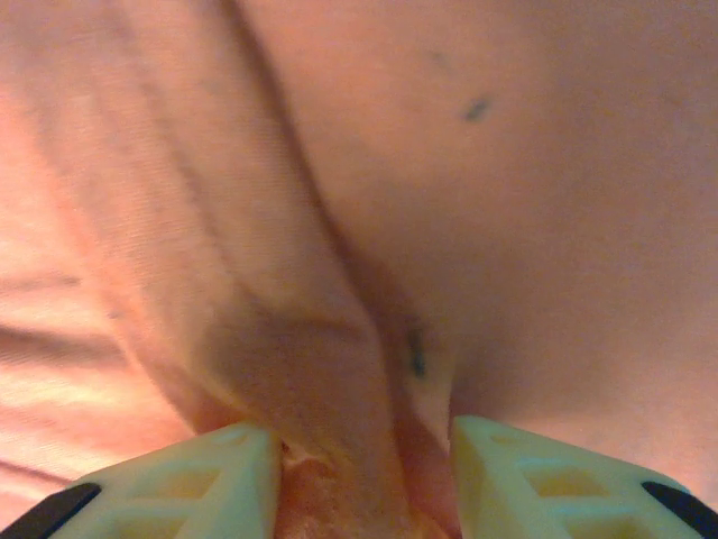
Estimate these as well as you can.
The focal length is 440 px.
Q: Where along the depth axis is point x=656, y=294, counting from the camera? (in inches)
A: Approximately 3.7 inches.
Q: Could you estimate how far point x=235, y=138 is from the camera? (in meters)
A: That's 0.077 meters.
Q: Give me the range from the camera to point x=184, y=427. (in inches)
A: Around 3.8 inches.
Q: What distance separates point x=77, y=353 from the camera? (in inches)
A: That's 3.5 inches.
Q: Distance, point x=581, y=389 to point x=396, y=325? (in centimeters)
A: Around 4.8 centimeters.
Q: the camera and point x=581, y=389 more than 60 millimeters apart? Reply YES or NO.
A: YES
